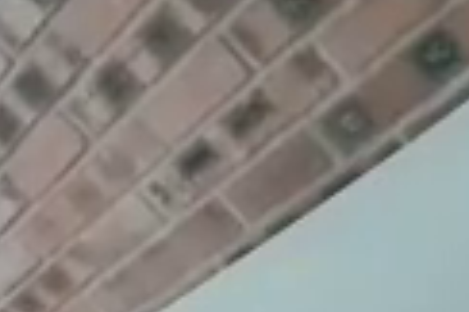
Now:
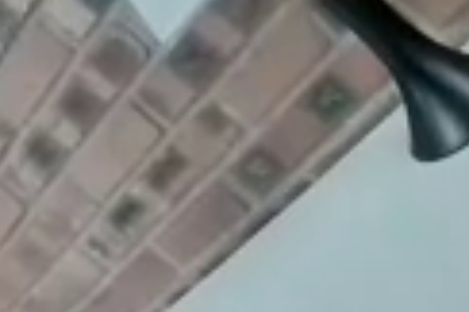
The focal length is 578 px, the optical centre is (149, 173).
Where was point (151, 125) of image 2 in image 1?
[239, 64]
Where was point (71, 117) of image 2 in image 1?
[151, 49]
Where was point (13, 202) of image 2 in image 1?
[74, 137]
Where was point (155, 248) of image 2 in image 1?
[223, 200]
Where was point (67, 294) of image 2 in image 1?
[118, 242]
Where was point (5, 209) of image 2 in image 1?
[64, 144]
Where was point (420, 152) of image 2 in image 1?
out of view
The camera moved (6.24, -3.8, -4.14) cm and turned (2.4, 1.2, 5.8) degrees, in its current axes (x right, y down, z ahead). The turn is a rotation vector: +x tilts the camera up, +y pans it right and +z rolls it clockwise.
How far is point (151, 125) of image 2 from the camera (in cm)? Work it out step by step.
Match in image 1: (239, 64)
Lens distortion: small
With the camera's turn undone = (239, 64) rotated by (-2.4, -1.2, -5.8) degrees = (216, 81)
Parallax in x = 216 - 151 = 65 px
Pixels from centre = 216 - 149 = 67 px
Depth = (focal length * move right - pixels from centre * move ahead) / parallax = (578 * 6.24 - 67 * (-4.14)) / 65 = (3606.72 - (-277.38)) / 65 = 3884.1 / 65 = 59.8 cm
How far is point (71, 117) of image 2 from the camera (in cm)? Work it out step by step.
Match in image 1: (151, 49)
Lens distortion: small
With the camera's turn undone = (151, 49) rotated by (-2.4, -1.2, -5.8) degrees = (128, 75)
Parallax in x = 128 - 71 = 57 px
Pixels from centre = 128 - 149 = -21 px
Depth = (focal length * move right - pixels from centre * move ahead) / parallax = (578 * 6.24 - (-21) * (-4.14)) / 57 = (3606.72 - 86.94) / 57 = 3519.78 / 57 = 61.8 cm
